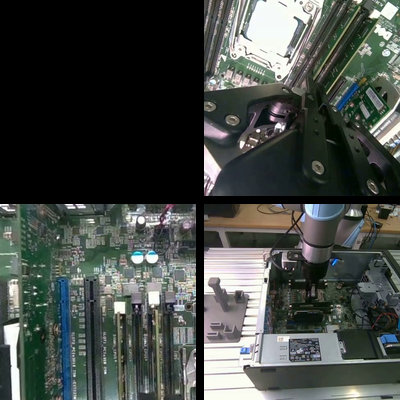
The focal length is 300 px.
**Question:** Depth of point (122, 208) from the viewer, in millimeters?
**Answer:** 199 mm

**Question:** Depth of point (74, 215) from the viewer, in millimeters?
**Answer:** 203 mm

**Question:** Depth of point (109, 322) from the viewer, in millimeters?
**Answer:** 201 mm

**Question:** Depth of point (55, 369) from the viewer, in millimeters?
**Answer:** 180 mm

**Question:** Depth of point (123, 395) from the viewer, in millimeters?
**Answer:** 195 mm

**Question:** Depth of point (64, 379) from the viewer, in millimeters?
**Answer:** 197 mm

